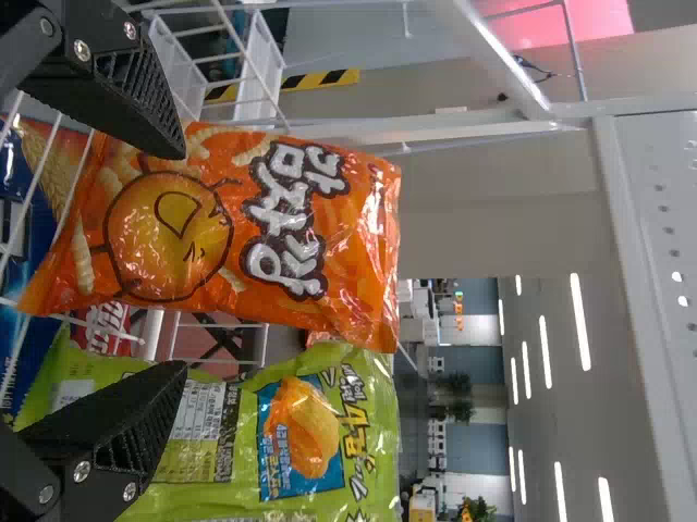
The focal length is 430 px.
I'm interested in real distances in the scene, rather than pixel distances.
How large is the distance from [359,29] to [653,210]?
178.7cm

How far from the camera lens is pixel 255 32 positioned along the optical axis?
1.548 m

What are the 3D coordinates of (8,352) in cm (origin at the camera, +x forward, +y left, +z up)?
(23.6, 19.2, -5.3)

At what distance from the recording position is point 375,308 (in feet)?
0.922

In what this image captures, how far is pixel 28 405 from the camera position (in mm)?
232

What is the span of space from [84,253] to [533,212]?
1486mm

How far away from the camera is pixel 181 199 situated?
0.260 meters

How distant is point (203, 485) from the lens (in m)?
0.218

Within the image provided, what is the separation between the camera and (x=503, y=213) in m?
1.520

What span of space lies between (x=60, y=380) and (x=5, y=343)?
38mm

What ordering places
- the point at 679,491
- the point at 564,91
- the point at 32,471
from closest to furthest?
1. the point at 32,471
2. the point at 679,491
3. the point at 564,91

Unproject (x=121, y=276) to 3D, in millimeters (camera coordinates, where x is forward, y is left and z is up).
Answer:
(252, 137, -11)

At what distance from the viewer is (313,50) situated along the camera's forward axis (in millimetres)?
1859

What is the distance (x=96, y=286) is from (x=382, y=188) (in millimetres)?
197

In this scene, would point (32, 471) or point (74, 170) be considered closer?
point (32, 471)

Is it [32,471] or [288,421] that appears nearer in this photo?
[32,471]

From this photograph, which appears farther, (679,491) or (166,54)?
(166,54)

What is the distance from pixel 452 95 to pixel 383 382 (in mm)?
1519

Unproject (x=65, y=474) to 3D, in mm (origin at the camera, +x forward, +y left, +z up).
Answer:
(88, 59, -45)

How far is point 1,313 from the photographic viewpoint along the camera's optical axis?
240 millimetres

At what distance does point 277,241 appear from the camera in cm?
27.3

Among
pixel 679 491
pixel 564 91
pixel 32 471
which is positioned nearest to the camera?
pixel 32 471

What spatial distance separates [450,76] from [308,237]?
1561mm
